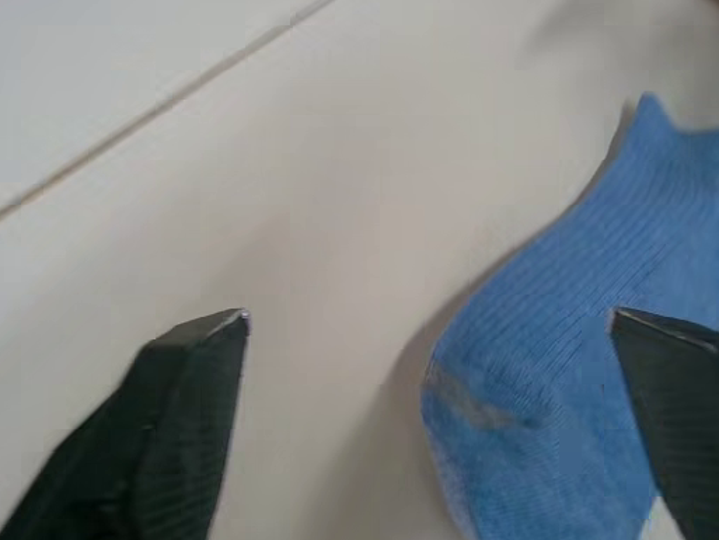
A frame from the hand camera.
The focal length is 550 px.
the point at (649,202) vs the point at (541,370) nearer camera: point at (541,370)
distance camera to the point at (547,348) (centimeters): 15.9
farther-by the point at (281,30) vs the point at (38,243) (centimeters): 5.9
the point at (548,307) depth estimate (centimeters): 16.9
the point at (281,30) ↔ the point at (547,348) distance (centimeters): 15.2
depth of the point at (711,204) (centimeters): 21.7
